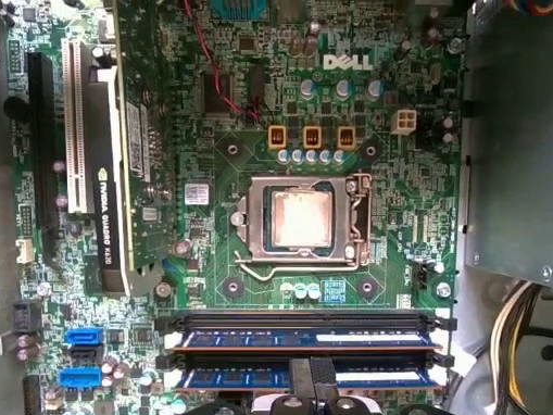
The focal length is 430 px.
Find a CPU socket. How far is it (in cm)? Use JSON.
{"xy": [293, 221], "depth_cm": 23.2}
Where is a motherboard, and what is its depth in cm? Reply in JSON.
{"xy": [230, 156], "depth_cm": 23.3}
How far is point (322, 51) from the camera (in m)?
0.228
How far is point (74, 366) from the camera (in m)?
0.245
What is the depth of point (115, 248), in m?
0.168
